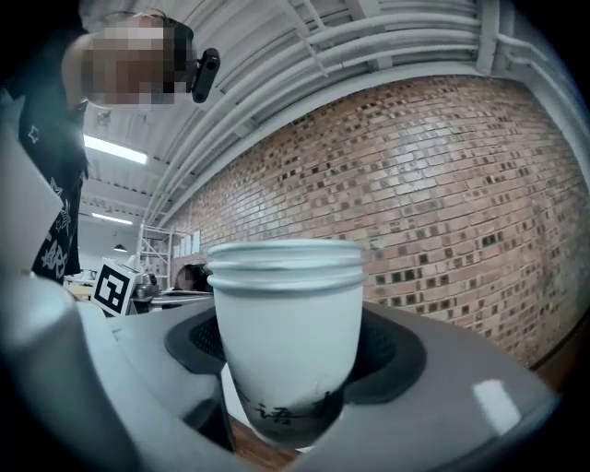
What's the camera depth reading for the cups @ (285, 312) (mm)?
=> Approximately 56 mm.
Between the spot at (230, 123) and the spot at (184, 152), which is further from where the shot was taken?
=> The spot at (184, 152), by depth.
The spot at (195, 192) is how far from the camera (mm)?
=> It's about 1868 mm away.
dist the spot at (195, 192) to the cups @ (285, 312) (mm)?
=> Best guess: 2460 mm.
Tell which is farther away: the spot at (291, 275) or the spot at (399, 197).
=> That would be the spot at (399, 197).
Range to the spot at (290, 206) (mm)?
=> Close to 902 mm.
